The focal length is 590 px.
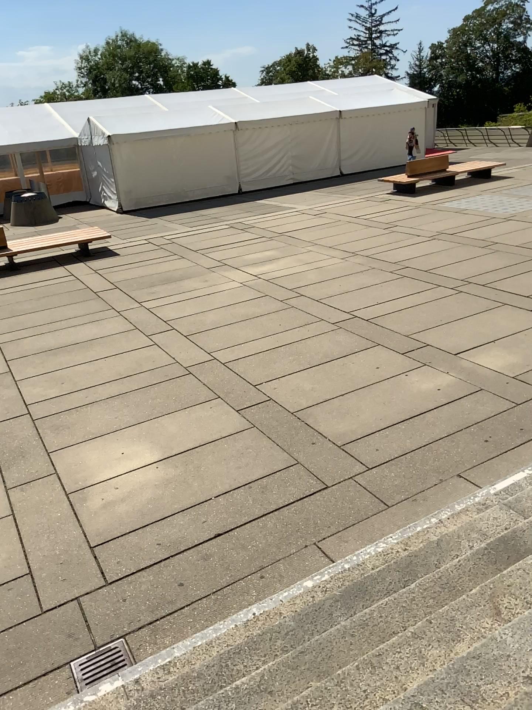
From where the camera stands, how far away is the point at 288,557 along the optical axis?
382cm

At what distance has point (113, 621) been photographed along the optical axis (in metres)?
3.42

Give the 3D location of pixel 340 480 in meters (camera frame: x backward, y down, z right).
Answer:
(-4.57, 1.03, 0.59)

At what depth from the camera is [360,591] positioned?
319 centimetres

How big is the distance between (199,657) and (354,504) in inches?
68.6

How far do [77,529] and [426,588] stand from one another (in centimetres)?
249

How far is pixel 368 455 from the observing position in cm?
484

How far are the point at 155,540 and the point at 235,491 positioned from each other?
0.75m

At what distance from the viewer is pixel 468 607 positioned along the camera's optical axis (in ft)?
8.59

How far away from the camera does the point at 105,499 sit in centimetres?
450

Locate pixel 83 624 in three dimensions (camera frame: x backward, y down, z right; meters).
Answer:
(-3.41, 1.61, -1.05)

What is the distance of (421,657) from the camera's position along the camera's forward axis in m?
2.38

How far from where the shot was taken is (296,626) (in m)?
2.98

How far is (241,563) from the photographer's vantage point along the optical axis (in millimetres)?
3797

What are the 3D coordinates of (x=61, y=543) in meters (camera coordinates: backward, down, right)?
(-4.06, 1.36, -1.41)
